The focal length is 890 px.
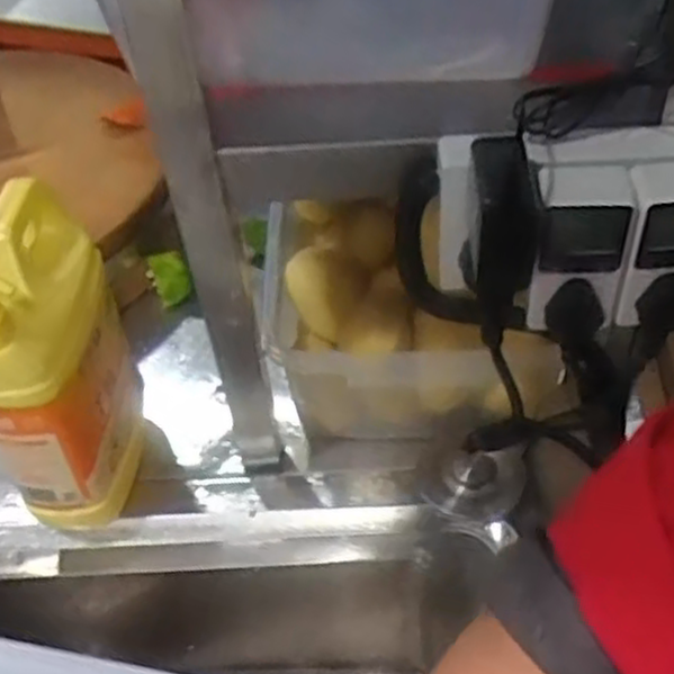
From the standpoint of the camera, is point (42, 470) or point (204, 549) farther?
point (204, 549)

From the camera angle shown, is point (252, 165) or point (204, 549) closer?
point (252, 165)

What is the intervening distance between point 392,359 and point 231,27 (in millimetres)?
249

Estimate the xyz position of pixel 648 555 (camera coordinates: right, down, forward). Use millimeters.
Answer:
(122, 85, 335)

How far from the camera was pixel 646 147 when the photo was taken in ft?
1.560

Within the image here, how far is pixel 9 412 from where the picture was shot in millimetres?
583

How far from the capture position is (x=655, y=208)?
0.442 m

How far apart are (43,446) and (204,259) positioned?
0.168 meters

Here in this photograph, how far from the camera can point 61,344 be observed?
595mm

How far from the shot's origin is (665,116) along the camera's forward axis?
49.0cm

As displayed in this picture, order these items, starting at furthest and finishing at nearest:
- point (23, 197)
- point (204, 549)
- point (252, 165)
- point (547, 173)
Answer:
1. point (204, 549)
2. point (23, 197)
3. point (252, 165)
4. point (547, 173)

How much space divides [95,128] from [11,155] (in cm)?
8.2

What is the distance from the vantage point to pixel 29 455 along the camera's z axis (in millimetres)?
608

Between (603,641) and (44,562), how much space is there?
492 mm

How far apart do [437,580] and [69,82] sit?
2.112 ft

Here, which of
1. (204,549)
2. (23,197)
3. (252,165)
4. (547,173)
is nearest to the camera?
(547,173)

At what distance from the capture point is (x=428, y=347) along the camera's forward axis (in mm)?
661

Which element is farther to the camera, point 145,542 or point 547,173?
point 145,542

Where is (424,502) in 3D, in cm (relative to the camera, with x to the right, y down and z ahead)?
(6.9, 13.0, 68.6)

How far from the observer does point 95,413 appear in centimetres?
63.3

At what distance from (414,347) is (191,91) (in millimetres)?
260

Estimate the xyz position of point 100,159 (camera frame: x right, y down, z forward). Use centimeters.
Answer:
(-21.8, -16.0, 88.0)

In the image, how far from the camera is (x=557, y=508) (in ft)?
2.159
